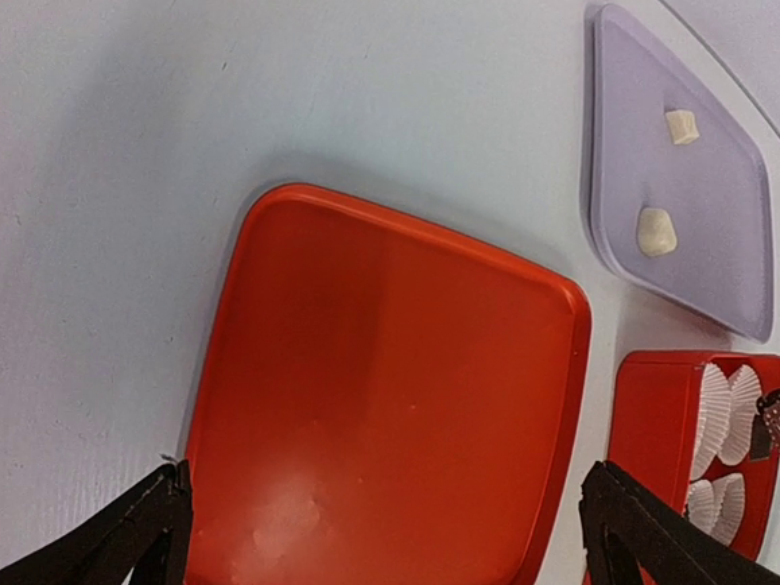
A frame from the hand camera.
In the picture, does the path from the orange lid to the lilac tray @ (x=710, y=182) go down or up?
Up

Taking the lilac tray @ (x=710, y=182) as the fixed target, in which direction, right or left, must the orange lid travel within the frame?
Right

If the robot picked up the orange lid and set it down at the lilac tray @ (x=710, y=182), would the object move farther from the camera or closer to the camera?
Farther

